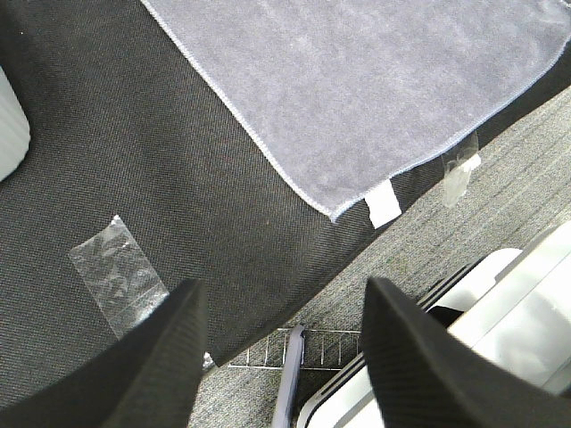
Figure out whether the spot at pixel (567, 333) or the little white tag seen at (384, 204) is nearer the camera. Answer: The little white tag seen at (384, 204)
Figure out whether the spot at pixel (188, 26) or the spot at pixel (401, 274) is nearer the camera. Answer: The spot at pixel (188, 26)
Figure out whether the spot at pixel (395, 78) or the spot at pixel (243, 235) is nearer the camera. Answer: The spot at pixel (243, 235)
